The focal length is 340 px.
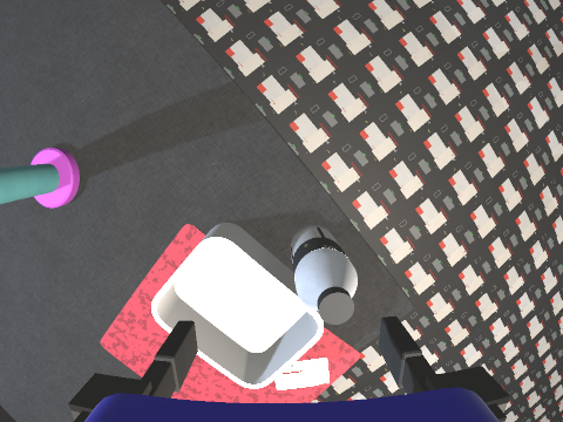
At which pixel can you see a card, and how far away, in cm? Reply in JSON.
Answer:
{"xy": [304, 374], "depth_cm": 49.8}

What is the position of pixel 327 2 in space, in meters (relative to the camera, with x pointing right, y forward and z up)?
(0.159, 1.018, 0.709)

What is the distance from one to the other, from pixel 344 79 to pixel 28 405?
126.4cm

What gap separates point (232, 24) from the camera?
102.7cm

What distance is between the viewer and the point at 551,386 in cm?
131.2

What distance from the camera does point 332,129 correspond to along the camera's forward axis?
1.091 m

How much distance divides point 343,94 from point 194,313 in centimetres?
86.9

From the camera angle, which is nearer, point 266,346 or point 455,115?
point 266,346

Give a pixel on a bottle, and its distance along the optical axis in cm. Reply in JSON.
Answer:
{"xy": [323, 274], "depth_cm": 30.5}

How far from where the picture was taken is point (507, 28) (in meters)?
1.026

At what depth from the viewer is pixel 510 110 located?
1.081 m

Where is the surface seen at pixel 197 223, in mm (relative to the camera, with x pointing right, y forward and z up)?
(-114, 458, -17)

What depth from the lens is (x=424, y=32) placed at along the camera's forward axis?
3.397 feet

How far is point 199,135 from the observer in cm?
43.9

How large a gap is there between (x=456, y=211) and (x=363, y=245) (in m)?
0.857

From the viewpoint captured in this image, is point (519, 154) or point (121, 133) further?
point (519, 154)

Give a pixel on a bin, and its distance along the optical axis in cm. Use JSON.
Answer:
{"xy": [239, 307], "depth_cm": 47.5}

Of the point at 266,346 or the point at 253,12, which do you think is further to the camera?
the point at 253,12

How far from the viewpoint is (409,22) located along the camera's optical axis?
3.379ft

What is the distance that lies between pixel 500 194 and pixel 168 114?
3.981 feet
